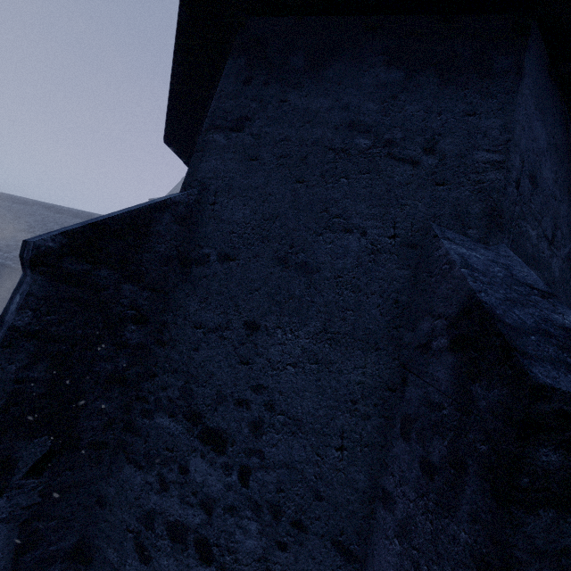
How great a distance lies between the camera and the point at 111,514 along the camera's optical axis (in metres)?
2.51

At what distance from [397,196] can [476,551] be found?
2.35 m

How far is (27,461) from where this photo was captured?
7.07ft

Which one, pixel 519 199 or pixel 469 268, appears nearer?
pixel 469 268

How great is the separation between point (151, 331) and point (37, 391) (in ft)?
2.97

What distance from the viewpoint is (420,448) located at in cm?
177

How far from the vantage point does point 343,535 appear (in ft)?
6.91

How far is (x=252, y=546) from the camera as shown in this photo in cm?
222

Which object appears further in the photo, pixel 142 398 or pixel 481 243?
pixel 142 398

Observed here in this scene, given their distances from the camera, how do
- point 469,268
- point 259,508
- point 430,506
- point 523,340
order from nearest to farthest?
point 523,340 → point 430,506 → point 469,268 → point 259,508

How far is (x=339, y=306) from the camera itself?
245 cm

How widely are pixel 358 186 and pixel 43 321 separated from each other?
2.77 metres

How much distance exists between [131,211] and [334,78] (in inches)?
94.8

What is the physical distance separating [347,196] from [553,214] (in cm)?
257

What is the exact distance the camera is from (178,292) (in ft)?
9.25

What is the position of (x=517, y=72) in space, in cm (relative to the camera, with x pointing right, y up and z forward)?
(206, 189, 254)

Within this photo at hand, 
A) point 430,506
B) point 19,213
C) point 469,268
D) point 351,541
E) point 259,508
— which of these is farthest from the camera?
point 19,213

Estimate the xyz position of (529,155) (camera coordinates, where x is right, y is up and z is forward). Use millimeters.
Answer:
(2334, 1242, 2730)

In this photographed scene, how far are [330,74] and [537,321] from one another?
9.55 feet

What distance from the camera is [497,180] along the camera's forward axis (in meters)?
2.39

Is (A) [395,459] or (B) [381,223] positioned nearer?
(A) [395,459]

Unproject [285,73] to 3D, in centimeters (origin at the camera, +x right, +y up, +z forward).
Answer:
(0, 229, 309)

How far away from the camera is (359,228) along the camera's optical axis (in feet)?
8.39
